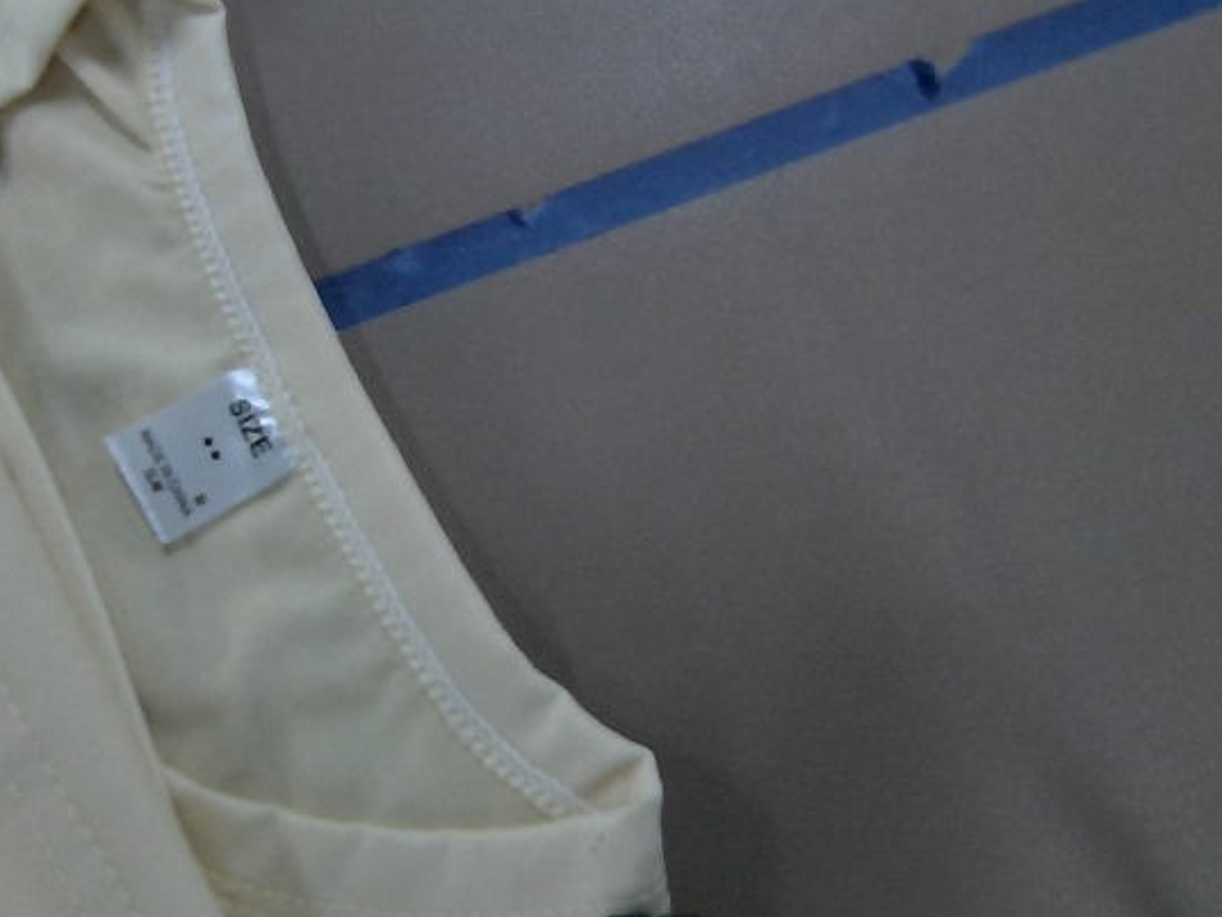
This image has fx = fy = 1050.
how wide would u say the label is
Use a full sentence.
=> Side to side, the width of the label is about 0.027 m.
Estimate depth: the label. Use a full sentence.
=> The distance between the lens and the label is 0.178 m.
